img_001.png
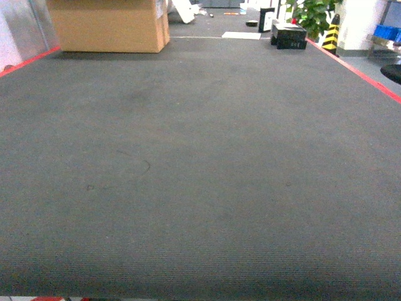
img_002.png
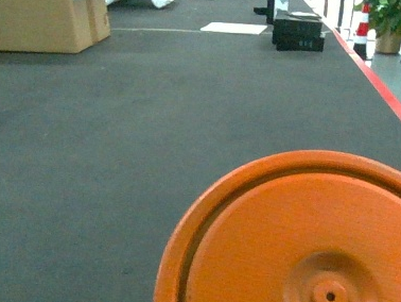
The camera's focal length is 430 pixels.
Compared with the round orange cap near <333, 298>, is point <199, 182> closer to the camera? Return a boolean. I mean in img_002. false
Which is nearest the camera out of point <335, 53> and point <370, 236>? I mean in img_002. point <370, 236>
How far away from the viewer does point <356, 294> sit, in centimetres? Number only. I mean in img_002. 6.2
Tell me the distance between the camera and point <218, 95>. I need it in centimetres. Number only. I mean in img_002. 92.2
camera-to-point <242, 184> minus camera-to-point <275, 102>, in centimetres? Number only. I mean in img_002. -81.3
